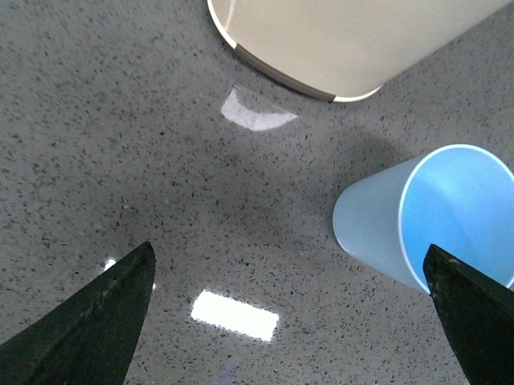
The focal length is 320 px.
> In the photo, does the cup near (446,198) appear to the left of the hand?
No.
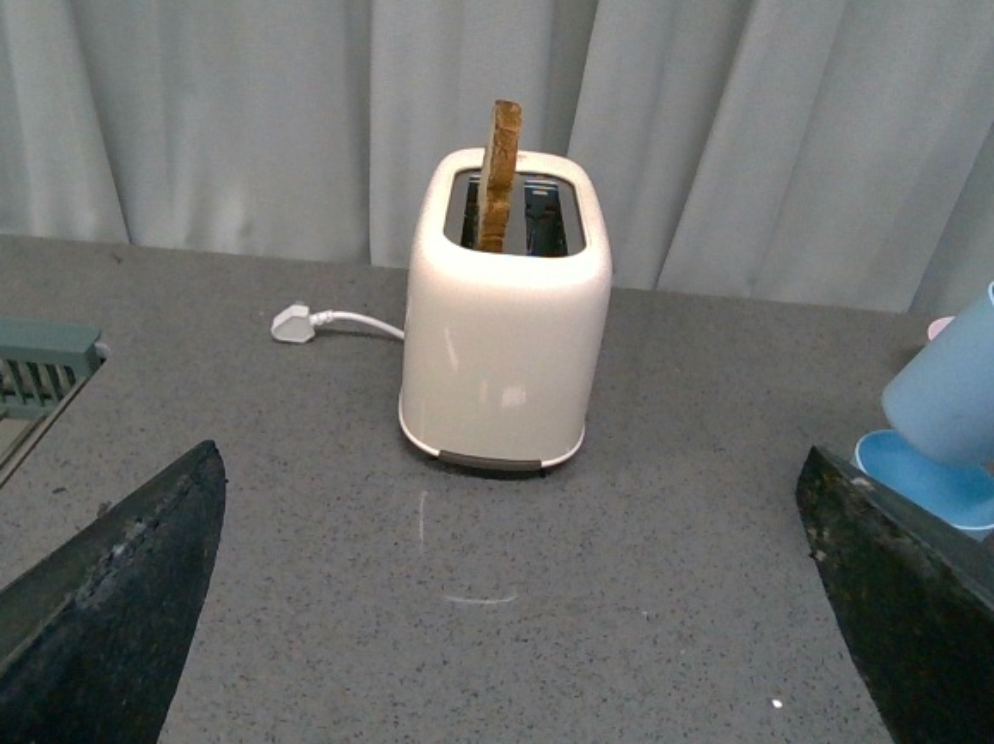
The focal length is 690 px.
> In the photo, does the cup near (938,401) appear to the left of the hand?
No.
